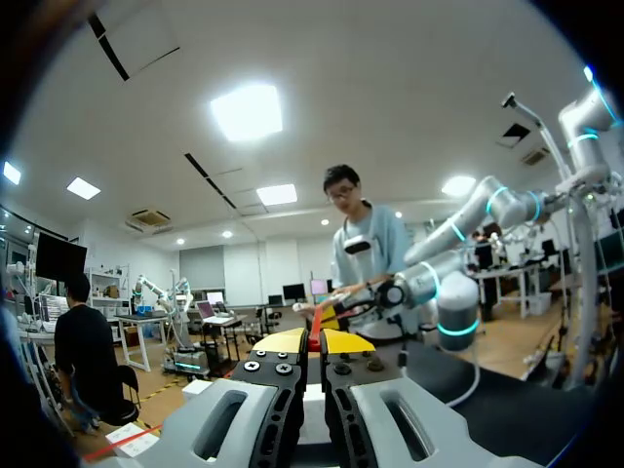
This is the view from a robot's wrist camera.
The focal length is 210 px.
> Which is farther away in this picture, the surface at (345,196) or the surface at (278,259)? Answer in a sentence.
That would be the surface at (278,259).
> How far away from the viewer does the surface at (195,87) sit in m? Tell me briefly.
Somewhere near 1.11 m.
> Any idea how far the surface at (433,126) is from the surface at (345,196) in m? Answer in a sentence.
It's about 2.02 m.
